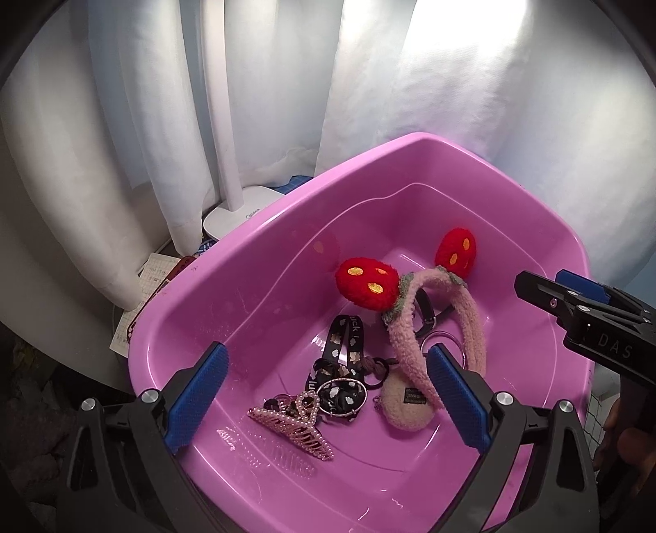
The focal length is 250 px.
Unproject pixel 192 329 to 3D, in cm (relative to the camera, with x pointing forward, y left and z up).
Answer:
(12.7, 7.8, -3.1)

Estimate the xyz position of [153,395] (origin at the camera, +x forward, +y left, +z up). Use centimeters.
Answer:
(6.3, 5.9, -4.1)

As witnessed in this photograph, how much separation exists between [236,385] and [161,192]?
238 millimetres

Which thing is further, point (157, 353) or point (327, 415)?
point (327, 415)

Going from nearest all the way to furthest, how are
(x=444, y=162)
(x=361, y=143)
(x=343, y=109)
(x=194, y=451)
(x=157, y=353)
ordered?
(x=194, y=451) < (x=157, y=353) < (x=444, y=162) < (x=343, y=109) < (x=361, y=143)

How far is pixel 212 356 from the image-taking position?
9.2 cm

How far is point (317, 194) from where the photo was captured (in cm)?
16.6

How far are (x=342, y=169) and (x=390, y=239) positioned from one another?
0.576 feet

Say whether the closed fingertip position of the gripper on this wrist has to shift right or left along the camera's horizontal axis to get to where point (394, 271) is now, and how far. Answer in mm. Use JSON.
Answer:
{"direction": "right", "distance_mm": 68}

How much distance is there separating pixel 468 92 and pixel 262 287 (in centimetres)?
27.5

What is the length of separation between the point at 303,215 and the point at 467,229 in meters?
0.23

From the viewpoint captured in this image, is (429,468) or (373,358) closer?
(429,468)

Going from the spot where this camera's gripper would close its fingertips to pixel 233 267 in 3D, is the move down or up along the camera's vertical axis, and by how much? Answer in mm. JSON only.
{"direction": "up", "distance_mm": 39}

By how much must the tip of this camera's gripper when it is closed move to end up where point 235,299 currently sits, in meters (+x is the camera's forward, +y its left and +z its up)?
(0.021, 0.059, 0.019)

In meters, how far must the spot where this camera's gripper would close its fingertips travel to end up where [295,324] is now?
0.12

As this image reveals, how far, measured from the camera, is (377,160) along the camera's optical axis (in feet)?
0.66

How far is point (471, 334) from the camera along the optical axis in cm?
27.8

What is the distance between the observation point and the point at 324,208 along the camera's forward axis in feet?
0.60

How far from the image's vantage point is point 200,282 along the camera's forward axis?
12.0 cm

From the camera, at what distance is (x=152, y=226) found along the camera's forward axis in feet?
1.07

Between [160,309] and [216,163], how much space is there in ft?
0.94

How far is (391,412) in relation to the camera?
0.22 m

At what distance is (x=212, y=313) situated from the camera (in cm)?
13.8

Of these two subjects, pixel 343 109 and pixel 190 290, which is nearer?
pixel 190 290

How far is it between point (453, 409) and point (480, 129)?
276mm

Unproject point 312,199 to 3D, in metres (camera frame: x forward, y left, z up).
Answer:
(0.164, 0.011, 0.050)

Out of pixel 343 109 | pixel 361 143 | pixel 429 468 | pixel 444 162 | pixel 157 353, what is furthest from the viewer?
pixel 361 143
